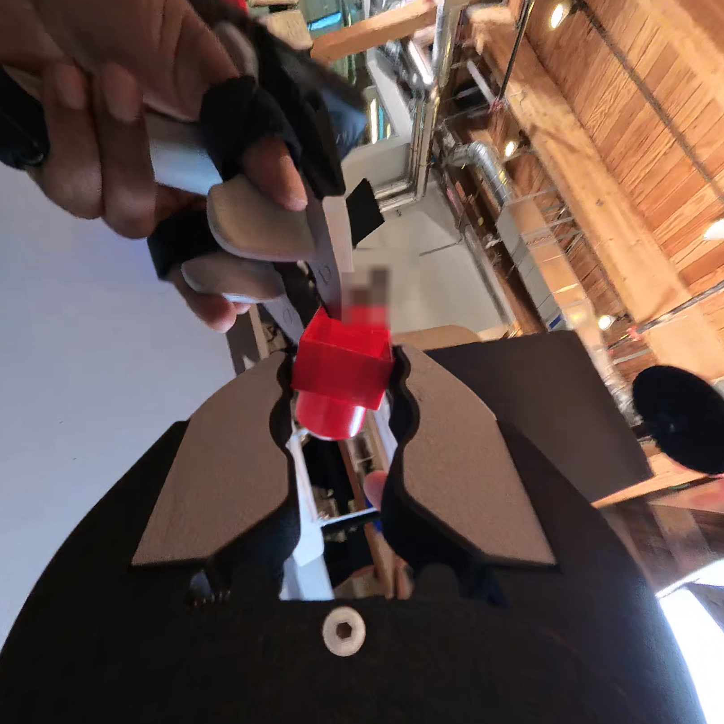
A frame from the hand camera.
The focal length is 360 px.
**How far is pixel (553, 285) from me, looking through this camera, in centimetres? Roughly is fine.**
324 cm.

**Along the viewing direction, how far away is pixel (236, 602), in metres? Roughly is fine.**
0.05 m.

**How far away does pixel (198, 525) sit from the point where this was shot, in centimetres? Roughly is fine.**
6 cm.

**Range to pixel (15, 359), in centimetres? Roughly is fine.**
15 cm.

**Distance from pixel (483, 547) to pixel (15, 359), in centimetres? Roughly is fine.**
20 cm.

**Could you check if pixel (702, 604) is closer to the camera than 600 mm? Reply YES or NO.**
YES.

